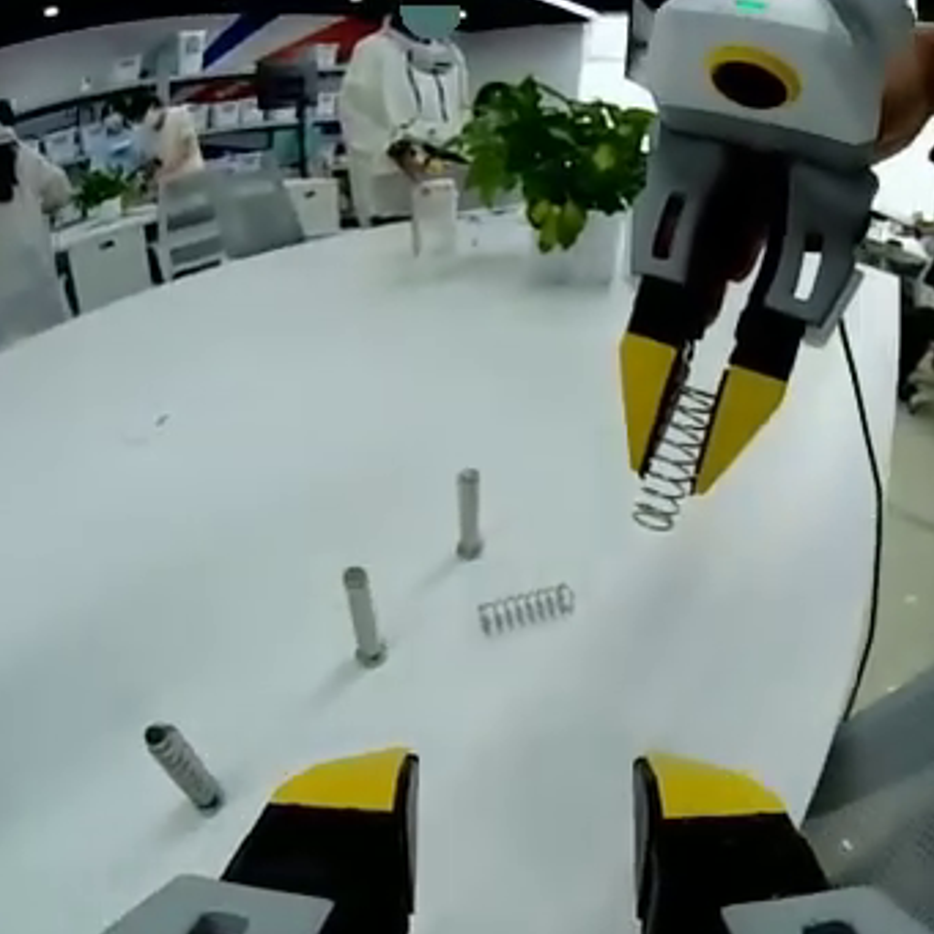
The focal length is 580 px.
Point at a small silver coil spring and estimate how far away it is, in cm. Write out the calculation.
Pixel: (554, 603)
Edge pixels: (479, 621), (572, 598)
Span in the image = sqrt((572 - 479)**2 + (621 - 598)**2) = 96 px
True span ~ 5.4 cm
Depth = focal length * true span / span in the image = 580 * 5.4 / 96 = 32.6 cm
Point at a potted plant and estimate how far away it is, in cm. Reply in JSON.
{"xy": [571, 154], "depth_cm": 72.6}
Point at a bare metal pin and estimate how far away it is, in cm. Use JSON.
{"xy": [171, 749], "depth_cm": 17.3}
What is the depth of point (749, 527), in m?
0.40
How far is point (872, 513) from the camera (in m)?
0.42
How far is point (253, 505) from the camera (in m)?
0.38
